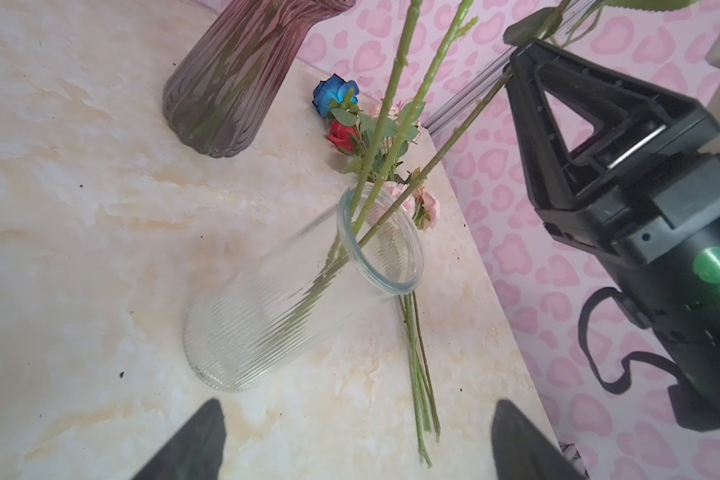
Along where the gripper points, the separation between its tips and the purple vase at <244, 60> is 11.5 inches.
The side offset from the fingertips to the purple vase at <244, 60> works out to 3.8 inches to the left.
The gripper's vertical error to the purple vase at <244, 60>, expressed in its own frame, is 2.4 inches up.
